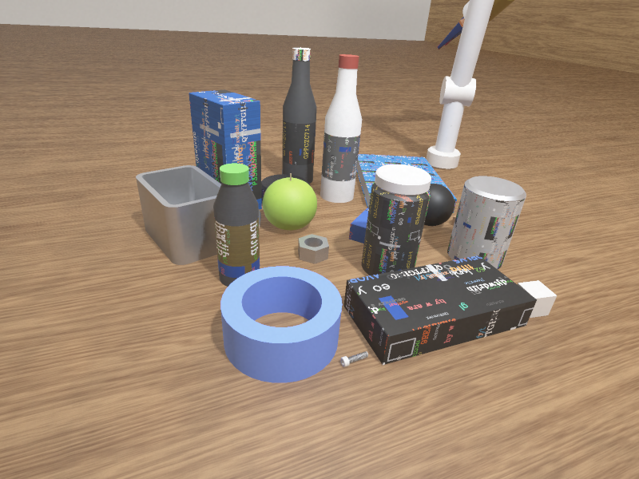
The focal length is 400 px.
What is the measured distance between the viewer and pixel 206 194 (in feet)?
1.843

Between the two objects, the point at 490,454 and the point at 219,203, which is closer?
the point at 490,454

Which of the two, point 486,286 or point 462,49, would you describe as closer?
point 486,286

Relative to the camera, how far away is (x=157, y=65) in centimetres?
196.0

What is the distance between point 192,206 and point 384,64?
2471 millimetres

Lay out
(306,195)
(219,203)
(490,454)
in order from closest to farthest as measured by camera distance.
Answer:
(490,454), (219,203), (306,195)

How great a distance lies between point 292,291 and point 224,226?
10.2 cm

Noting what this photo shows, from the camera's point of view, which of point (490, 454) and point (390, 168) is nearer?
point (490, 454)

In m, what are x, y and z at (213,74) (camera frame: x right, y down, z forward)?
(-0.485, -0.756, 1.826)

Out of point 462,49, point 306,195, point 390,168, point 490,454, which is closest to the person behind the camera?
point 490,454

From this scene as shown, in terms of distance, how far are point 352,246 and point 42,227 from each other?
1.442 feet

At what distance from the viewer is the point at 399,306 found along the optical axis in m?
0.398

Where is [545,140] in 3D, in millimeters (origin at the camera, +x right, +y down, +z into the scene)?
(647, -283, 1142)

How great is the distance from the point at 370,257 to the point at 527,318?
0.604 feet

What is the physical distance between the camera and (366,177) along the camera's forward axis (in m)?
0.733

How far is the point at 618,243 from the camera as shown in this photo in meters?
0.624

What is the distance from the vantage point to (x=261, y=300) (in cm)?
41.8

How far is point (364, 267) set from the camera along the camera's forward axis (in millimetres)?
503

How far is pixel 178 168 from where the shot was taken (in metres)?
0.571

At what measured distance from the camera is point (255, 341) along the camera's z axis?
13.11 inches

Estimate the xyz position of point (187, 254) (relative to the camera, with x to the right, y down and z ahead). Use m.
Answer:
(-0.166, 0.019, 0.499)

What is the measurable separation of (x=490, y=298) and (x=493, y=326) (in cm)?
2.9

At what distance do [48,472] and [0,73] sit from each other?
1845mm
